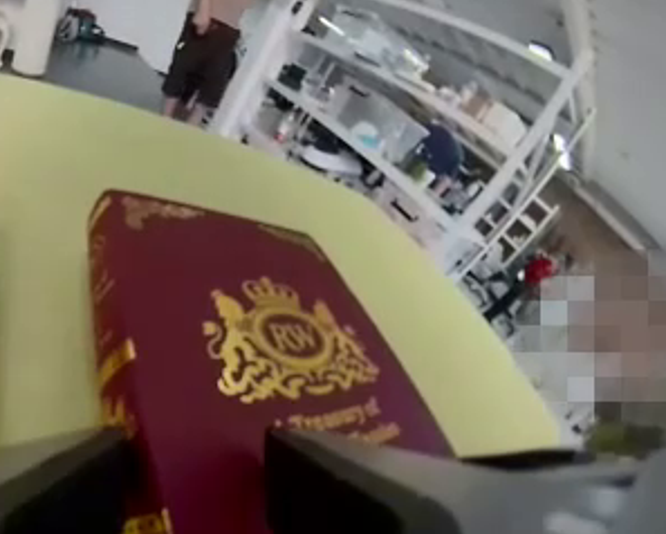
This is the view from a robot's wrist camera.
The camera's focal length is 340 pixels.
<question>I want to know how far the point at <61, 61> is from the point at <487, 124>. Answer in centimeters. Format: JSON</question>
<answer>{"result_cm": 356.0}</answer>
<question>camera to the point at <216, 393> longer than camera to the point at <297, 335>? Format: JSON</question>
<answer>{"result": false}</answer>
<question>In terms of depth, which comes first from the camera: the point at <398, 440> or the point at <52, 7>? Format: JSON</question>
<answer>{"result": "point at <398, 440>"}</answer>
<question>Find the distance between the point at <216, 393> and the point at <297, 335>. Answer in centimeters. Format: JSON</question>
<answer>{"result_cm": 4.7}</answer>
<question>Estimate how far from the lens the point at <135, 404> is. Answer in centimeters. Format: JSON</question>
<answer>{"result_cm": 9.0}</answer>
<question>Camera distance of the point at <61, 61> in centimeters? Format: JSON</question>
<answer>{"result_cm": 222.1}</answer>
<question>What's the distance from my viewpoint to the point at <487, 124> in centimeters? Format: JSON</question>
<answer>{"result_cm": 162.4}</answer>
